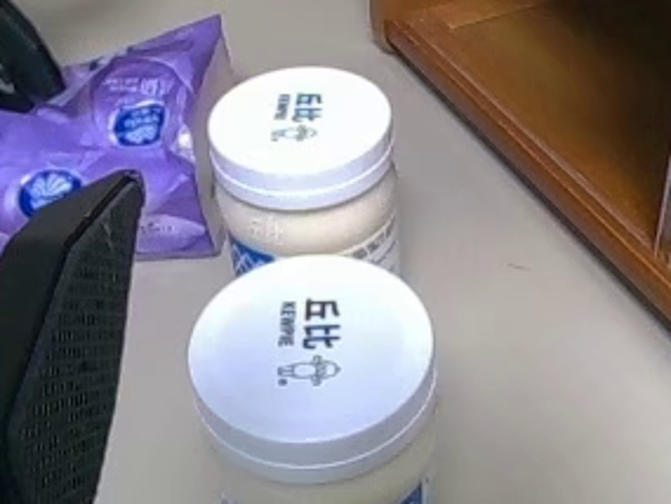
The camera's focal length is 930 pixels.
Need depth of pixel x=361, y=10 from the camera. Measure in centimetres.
48.5 cm

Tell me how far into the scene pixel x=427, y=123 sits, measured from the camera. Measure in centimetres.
41.0 cm

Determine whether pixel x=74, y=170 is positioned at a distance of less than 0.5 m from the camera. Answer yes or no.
yes

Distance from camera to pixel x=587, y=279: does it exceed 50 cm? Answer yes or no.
no

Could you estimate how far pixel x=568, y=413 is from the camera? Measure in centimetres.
29.6 cm

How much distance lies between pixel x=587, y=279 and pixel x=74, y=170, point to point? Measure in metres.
0.191 m

